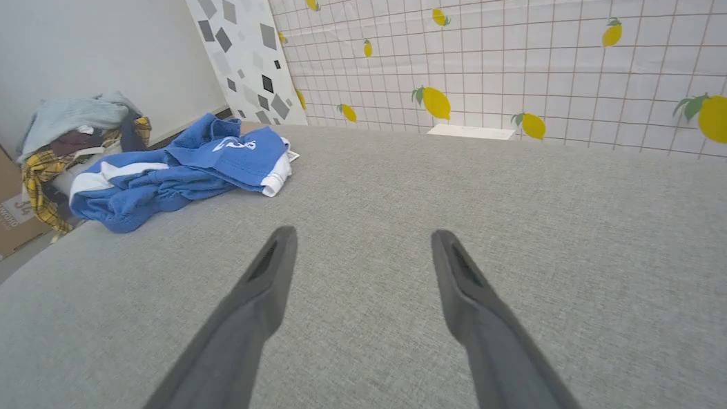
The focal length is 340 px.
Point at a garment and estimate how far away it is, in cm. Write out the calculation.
Location: (138, 183)
Edges: (70, 197), (286, 143)
Size in pixels = √((286 − 70)² + (197 − 143)²) = 223 px
True size ≈ 25.4 cm
Depth = focal length × true size ÷ size in pixels = 340 × 25.4 ÷ 223 = 38.7 cm
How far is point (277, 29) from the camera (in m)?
1.153
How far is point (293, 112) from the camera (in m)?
1.357
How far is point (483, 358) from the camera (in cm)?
7.2
